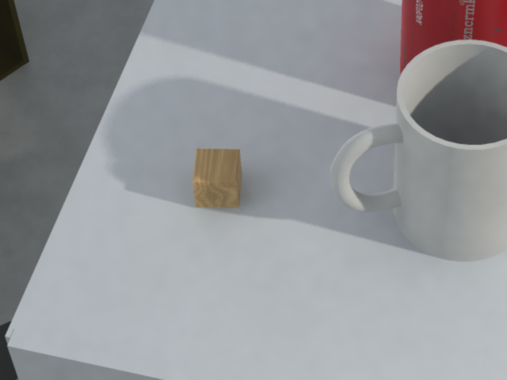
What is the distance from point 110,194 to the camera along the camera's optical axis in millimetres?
833

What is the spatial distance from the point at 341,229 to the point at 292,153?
0.060 meters

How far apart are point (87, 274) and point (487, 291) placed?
212 millimetres

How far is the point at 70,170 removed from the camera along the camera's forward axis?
2.423 m

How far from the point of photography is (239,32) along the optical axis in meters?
0.905

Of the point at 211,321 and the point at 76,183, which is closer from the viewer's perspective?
the point at 211,321

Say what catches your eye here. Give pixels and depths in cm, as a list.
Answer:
- block [217,178]: 80.5 cm

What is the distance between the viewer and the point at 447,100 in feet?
2.609

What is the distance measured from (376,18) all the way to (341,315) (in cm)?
21.6

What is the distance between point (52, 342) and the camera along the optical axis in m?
0.774

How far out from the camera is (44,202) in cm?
238.6

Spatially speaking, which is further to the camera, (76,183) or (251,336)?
(76,183)

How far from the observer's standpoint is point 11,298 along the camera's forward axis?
7.458ft

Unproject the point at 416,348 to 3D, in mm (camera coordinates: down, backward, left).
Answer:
(81, -760, -83)

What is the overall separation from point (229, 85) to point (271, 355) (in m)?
0.189

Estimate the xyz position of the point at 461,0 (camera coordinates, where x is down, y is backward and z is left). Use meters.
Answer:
(-0.098, -0.776, -0.108)

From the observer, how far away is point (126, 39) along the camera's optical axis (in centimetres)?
260.0

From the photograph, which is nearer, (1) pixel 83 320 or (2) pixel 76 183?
(1) pixel 83 320
